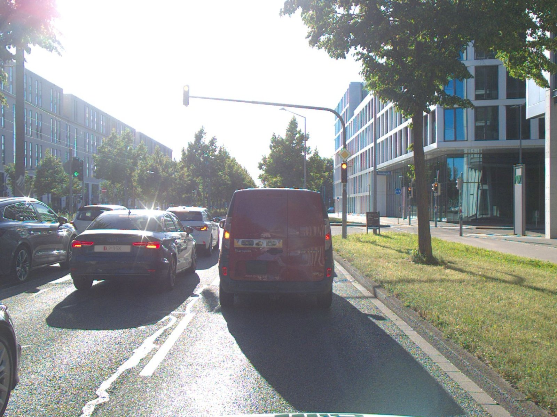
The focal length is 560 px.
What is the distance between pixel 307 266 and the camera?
26.8 feet

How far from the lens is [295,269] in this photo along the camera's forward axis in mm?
8191

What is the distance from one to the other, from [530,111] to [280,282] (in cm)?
3061

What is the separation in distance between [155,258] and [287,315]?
2.79 meters

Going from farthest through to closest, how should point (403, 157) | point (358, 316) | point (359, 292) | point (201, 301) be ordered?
1. point (403, 157)
2. point (359, 292)
3. point (201, 301)
4. point (358, 316)

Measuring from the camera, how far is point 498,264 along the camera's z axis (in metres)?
14.8

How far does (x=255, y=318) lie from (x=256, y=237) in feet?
3.78

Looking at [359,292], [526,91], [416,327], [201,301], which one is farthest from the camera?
[526,91]

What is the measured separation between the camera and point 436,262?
46.4ft

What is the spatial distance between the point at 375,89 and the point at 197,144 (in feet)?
181

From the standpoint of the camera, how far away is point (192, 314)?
8018 millimetres

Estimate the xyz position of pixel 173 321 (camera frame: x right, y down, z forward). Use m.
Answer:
(-1.37, 1.41, 7.39)

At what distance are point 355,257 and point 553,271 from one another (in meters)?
4.94

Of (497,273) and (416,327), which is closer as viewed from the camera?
(416,327)

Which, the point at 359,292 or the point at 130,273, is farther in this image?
the point at 359,292

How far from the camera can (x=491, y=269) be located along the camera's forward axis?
1291cm

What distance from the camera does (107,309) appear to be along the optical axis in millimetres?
8260

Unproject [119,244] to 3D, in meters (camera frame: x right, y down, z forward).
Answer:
(-2.66, 0.57, 9.45)

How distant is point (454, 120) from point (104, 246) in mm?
45227

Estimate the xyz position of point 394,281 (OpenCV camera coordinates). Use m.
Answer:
(2.16, 1.30, 10.50)

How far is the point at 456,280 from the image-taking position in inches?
415

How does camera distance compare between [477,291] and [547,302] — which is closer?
[547,302]

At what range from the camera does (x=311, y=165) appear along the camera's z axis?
6730 cm
